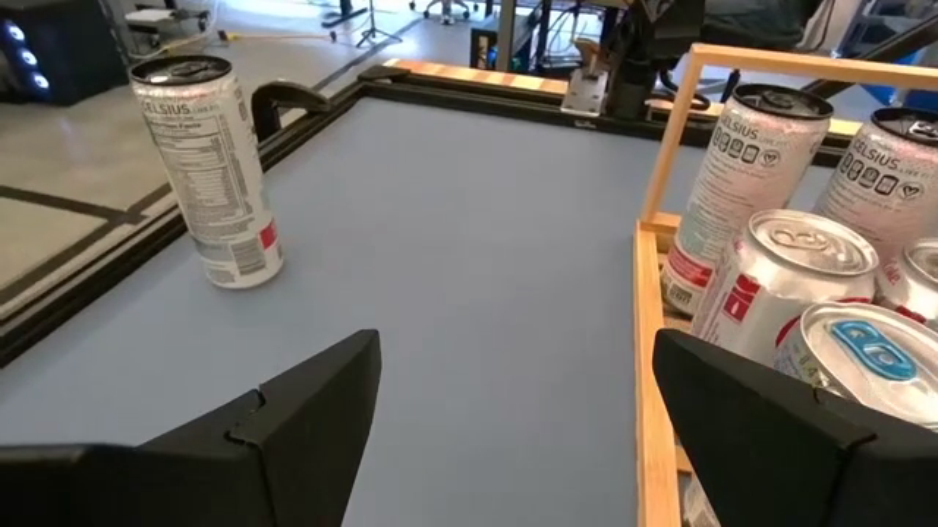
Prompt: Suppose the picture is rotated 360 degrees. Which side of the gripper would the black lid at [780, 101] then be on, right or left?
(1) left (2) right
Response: 2

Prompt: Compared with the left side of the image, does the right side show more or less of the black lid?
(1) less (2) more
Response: 2

